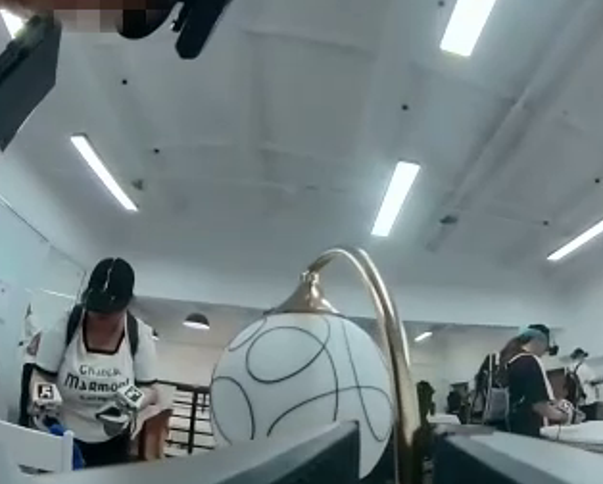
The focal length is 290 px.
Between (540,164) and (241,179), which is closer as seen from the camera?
(540,164)

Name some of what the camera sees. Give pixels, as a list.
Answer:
- stem (408, 448)

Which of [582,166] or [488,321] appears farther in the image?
[488,321]

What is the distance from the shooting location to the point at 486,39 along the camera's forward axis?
72.31 inches

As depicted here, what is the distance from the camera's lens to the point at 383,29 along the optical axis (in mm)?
2110

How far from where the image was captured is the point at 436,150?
9.735 feet

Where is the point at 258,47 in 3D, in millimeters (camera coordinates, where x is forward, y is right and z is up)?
(2569, -482, 1787)

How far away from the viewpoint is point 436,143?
2.891 meters

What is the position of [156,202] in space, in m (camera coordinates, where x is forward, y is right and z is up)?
(4.816, -2.364, 0.659)

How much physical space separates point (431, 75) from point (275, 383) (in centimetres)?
292.2

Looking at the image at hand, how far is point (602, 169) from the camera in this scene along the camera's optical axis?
215.5cm

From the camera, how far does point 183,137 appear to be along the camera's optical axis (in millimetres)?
3691

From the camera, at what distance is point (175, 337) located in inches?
277.71

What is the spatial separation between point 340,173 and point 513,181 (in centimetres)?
216.6

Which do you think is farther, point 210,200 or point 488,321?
point 210,200

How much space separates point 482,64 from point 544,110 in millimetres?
690

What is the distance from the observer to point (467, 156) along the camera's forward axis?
2894 millimetres

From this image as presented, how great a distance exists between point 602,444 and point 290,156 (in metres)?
3.925
